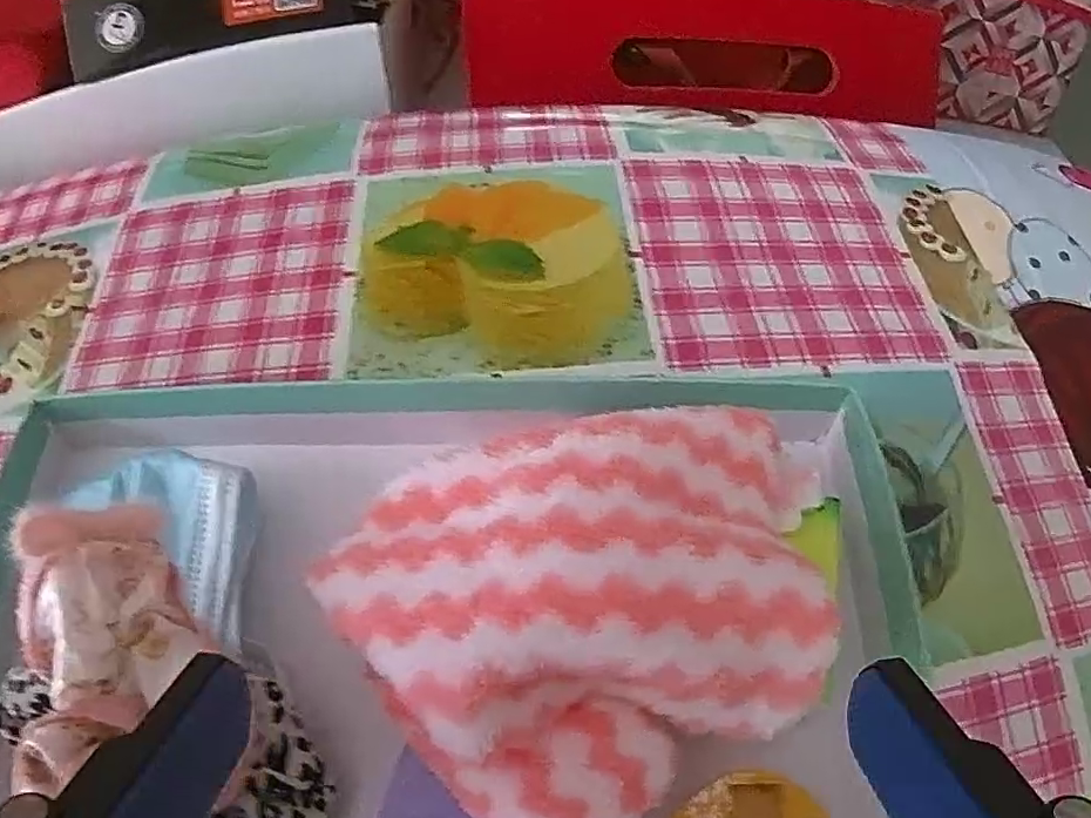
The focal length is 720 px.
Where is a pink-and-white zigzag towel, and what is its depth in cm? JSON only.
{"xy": [566, 597], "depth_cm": 14.2}
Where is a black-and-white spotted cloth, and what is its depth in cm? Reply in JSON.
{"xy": [279, 815], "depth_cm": 15.6}
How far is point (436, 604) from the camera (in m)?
0.148
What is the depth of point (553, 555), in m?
0.148
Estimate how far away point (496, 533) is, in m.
0.155
